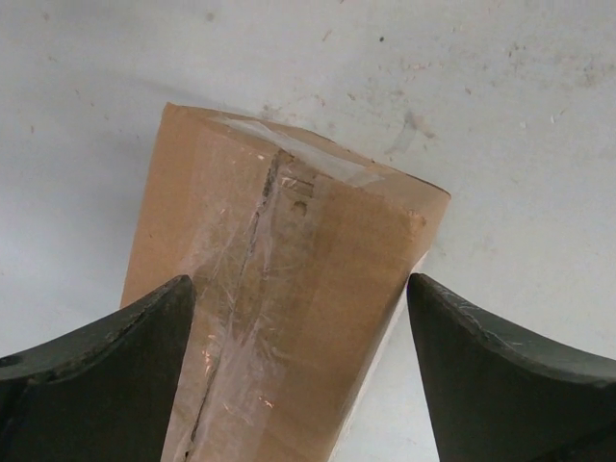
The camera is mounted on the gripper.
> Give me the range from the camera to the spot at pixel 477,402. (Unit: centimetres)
around 9 cm
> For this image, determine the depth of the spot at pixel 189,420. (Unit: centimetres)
around 16 cm
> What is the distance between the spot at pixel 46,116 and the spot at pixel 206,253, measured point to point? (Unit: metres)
around 0.25 m
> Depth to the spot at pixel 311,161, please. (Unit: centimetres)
around 14 cm
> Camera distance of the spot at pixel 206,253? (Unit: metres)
around 0.15 m
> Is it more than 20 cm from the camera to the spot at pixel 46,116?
yes
